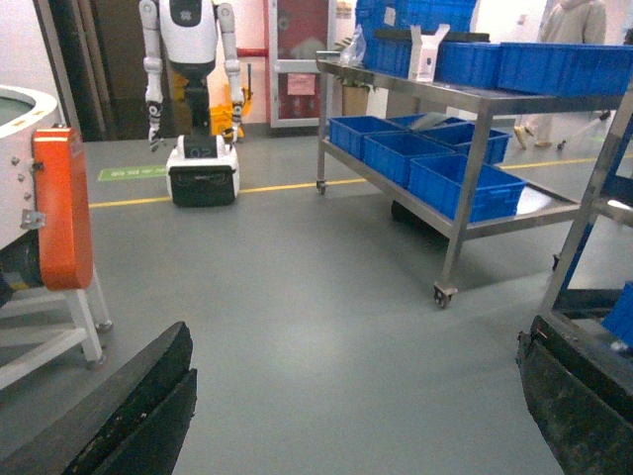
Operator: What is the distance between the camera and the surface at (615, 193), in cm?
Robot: 120.3
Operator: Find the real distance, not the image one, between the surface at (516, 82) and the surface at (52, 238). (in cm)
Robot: 175.5
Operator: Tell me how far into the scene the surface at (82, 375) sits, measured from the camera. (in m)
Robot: 1.385
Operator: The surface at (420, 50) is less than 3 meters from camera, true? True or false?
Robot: true
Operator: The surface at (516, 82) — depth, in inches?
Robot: 64.8
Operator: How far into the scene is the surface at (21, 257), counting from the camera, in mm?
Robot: 1026
